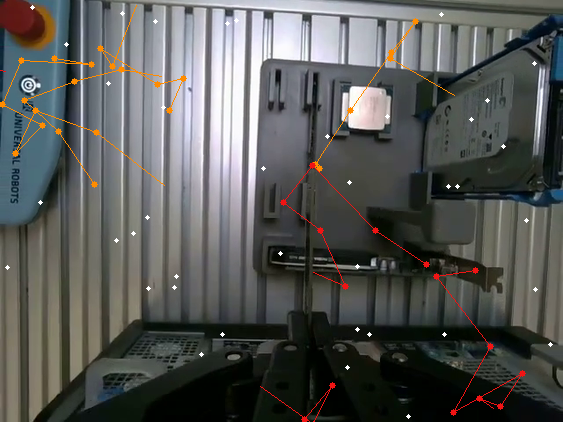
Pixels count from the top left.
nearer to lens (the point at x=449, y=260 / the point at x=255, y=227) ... the point at x=449, y=260
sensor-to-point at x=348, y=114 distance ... 0.339 meters
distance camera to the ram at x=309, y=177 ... 0.341 meters
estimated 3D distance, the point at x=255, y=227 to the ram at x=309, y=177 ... 0.074 meters
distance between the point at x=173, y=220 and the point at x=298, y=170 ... 0.138 meters
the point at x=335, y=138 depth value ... 0.352 meters
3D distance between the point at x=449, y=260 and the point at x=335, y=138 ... 0.157 meters
